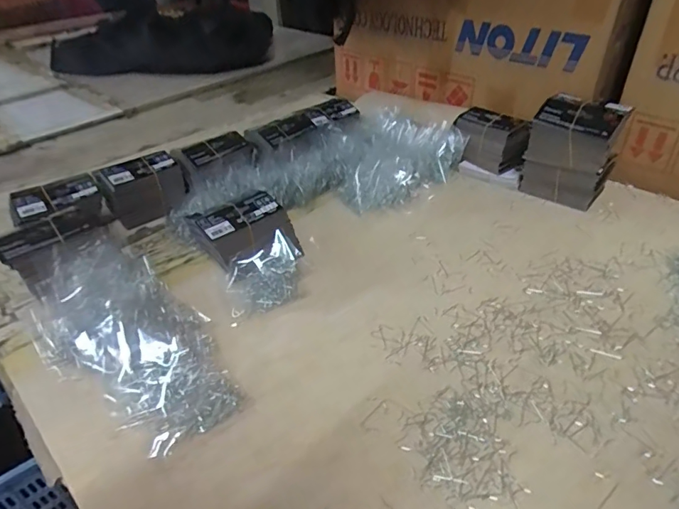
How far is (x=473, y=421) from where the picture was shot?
0.393m

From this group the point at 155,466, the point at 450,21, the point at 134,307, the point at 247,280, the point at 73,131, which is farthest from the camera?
the point at 73,131

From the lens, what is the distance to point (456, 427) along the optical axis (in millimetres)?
389

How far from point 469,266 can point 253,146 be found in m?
0.364

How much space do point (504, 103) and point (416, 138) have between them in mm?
182

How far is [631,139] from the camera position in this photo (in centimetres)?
68.8

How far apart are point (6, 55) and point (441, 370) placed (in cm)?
144.7

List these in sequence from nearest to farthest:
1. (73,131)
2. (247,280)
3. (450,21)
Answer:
(247,280) < (450,21) < (73,131)

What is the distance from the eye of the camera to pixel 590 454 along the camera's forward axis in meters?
0.369

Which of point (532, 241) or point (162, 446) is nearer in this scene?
point (162, 446)

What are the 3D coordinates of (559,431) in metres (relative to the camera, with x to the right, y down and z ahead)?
(0.183, 0.147, 0.384)

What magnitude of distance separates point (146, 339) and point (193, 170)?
0.972ft

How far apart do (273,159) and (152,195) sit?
178mm

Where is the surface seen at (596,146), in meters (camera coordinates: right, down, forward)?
(0.326, -0.138, 0.587)

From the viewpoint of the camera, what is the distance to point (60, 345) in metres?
0.455

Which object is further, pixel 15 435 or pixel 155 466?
pixel 15 435

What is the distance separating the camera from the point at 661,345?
0.453 m

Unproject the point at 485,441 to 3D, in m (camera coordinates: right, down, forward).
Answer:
(0.119, 0.153, 0.379)

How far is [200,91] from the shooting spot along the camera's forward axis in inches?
44.18

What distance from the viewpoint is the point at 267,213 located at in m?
0.550

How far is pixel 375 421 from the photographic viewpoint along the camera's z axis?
15.60 inches

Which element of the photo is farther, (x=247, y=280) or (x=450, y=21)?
(x=450, y=21)

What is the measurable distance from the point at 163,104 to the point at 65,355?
794 mm
